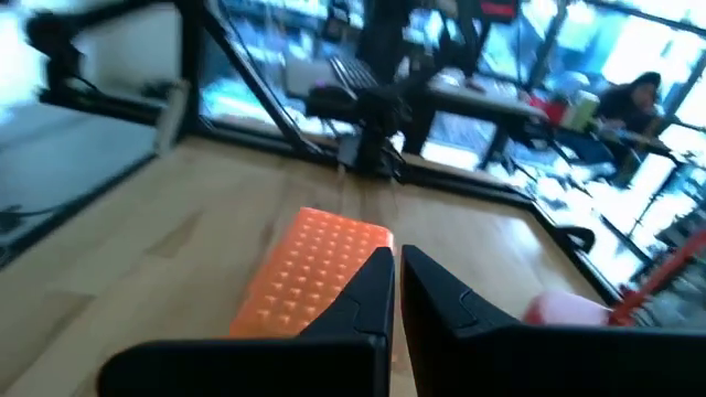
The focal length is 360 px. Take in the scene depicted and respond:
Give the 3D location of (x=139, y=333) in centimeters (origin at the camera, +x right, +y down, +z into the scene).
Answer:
(-19.2, 11.6, 30.7)

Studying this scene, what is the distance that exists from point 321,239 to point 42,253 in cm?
28.1

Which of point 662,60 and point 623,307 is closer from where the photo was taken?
point 623,307

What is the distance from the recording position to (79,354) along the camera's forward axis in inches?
11.03

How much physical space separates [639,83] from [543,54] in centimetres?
99.3

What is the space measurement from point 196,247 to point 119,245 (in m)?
0.079

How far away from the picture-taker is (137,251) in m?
0.389

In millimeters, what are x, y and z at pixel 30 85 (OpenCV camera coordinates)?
(-619, -214, 662)

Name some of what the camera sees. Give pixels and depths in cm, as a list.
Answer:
- supply box (309, 275): 33.7 cm

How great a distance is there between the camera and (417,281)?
0.078m

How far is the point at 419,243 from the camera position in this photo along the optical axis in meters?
0.548

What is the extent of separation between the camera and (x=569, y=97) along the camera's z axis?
2.393 metres

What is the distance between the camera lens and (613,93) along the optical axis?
2.408m

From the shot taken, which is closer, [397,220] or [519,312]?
[519,312]

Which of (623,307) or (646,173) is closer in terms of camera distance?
(623,307)

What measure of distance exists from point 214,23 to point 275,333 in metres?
0.592

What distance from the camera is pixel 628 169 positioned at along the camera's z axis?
293.1 centimetres

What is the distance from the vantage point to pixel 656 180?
2818 mm
